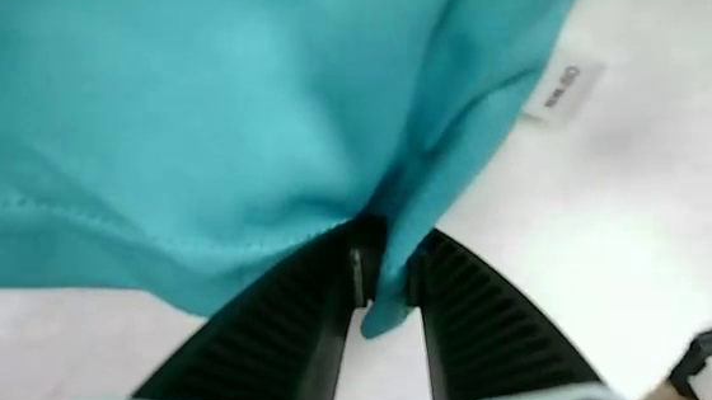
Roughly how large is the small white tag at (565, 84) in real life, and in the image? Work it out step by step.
Physical span ≈ 1.3 cm
Edge pixels: (545, 121), (583, 55)
Span in pixels = √((583 − 545)² + (121 − 55)²) = 76 px
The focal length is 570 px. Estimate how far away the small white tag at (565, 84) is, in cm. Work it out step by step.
Distance = focal length × physical span / span in pixels = 570 × 1.3 / 76 = 9.8 cm
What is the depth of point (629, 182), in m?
0.113
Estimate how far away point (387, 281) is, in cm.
11.8
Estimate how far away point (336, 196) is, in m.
0.120
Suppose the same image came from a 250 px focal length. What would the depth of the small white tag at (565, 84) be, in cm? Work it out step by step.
Distance = focal length × physical span / span in pixels = 250 × 1.3 / 76 = 4.3 cm
